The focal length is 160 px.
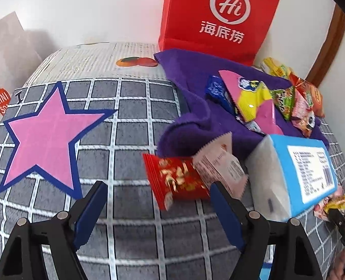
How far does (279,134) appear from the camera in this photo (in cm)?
18.2

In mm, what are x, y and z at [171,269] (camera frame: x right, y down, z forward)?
(2, 112, 101)

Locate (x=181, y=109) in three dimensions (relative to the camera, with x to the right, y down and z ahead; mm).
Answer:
(13, -43, 214)

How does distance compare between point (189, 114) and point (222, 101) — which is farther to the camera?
point (222, 101)

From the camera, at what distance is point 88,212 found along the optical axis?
0.238ft

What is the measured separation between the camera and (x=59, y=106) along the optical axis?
17.4 cm

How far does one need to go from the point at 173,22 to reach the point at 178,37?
3.2 centimetres

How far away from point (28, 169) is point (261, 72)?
458 millimetres

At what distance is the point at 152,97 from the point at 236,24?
23.4 cm

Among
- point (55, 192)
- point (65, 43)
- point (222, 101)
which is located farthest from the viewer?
point (65, 43)

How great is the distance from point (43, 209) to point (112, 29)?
1.318 feet

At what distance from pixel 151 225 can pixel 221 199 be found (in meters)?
0.07

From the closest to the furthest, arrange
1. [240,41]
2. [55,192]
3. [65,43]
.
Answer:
[55,192]
[240,41]
[65,43]

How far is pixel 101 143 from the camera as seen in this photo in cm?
15.9

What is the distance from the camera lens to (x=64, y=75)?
8.65 inches

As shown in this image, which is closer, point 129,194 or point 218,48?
point 129,194

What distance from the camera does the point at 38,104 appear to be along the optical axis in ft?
0.55

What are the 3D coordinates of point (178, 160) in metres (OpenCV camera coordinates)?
(0.005, 0.018, 0.141)

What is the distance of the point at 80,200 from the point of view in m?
0.08

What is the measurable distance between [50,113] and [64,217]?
172mm

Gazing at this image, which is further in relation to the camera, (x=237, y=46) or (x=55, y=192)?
(x=237, y=46)

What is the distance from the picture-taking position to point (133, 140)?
0.558ft

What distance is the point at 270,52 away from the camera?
1.313 ft
